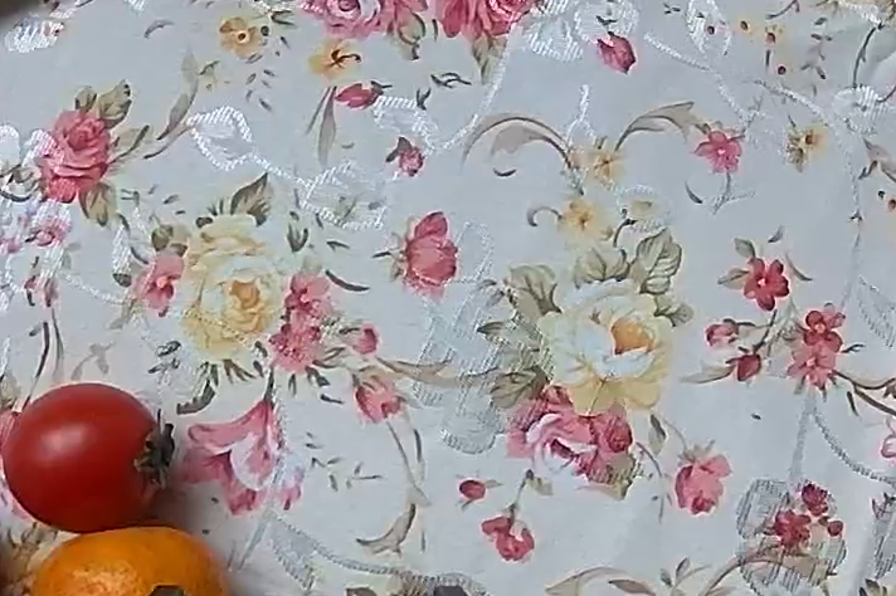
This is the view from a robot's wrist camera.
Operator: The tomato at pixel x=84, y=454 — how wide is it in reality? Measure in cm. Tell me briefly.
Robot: A gripper closing on the tomato at pixel x=84, y=454 needs an opening of about 3.4 centimeters.
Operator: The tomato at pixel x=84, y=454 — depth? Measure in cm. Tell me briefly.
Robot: Looking through the camera, the tomato at pixel x=84, y=454 is about 18.5 centimeters away.
